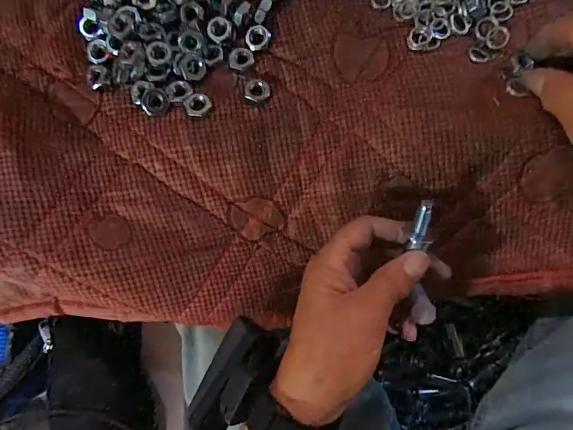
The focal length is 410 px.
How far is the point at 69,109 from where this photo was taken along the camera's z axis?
0.897 feet

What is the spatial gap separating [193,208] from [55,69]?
0.134 m

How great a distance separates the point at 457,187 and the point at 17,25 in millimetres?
315

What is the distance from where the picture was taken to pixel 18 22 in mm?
282

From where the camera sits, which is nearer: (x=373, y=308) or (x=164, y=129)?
(x=373, y=308)

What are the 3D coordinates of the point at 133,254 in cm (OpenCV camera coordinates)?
(-9.8, 2.5, 26.4)

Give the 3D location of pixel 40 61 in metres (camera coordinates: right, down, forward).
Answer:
(-0.167, -0.104, 0.281)

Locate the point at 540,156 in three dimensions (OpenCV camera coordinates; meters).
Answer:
(0.158, -0.036, 0.254)

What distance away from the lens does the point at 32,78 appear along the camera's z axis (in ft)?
0.912

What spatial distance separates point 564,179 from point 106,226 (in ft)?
0.946

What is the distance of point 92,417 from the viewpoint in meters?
0.445

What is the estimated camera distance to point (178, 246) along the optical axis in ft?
0.898

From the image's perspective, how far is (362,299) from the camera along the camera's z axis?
231mm

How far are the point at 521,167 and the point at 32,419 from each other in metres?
0.521

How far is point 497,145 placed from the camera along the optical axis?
25.7 cm

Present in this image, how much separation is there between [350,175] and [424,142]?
0.051m

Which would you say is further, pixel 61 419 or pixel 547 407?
pixel 61 419

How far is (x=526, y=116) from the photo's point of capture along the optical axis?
253 millimetres

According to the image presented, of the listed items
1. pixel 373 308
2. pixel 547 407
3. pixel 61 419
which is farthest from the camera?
pixel 61 419

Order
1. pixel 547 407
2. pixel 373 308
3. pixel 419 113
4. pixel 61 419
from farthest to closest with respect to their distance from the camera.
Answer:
pixel 61 419, pixel 547 407, pixel 419 113, pixel 373 308

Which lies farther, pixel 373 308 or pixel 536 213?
pixel 536 213

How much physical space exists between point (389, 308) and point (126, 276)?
0.542ft

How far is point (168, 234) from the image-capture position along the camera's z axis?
0.890ft
